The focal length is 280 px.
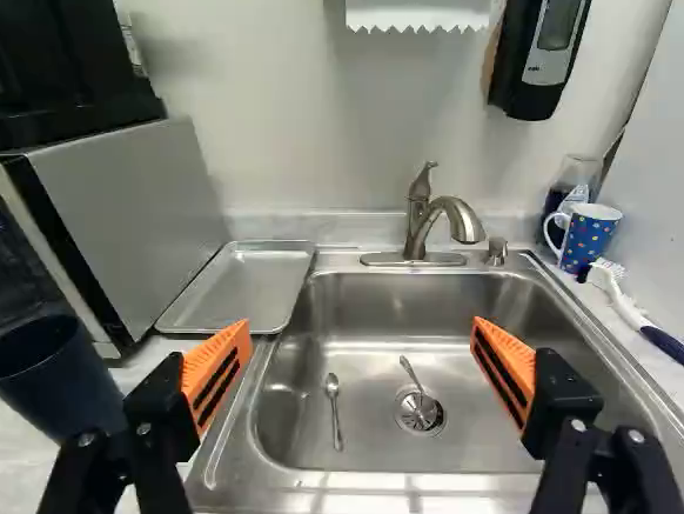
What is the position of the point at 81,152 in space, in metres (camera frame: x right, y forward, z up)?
(-0.329, 0.370, 0.132)

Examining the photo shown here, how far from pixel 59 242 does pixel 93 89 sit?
0.774ft

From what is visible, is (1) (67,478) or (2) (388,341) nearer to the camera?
(1) (67,478)

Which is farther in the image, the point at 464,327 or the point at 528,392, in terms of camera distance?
the point at 464,327

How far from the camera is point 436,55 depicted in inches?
22.23

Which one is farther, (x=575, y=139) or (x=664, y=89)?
(x=575, y=139)

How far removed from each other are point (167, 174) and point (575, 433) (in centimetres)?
63.2

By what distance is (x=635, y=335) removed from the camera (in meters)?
0.449

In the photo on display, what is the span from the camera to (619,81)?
0.552m

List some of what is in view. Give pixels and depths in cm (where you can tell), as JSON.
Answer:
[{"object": "tabletop", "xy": [13, 480]}, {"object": "microwave", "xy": [142, 209], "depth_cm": 47.5}]

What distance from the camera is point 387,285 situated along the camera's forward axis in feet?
2.194

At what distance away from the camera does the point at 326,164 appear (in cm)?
69.1

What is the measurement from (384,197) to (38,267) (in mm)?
629

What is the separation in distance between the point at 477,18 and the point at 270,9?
38.9 centimetres

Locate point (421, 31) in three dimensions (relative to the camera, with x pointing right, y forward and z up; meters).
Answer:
(0.156, 0.546, 0.443)

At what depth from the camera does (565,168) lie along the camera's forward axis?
0.636 metres

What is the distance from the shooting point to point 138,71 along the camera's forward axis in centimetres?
52.4

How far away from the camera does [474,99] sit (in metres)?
0.598
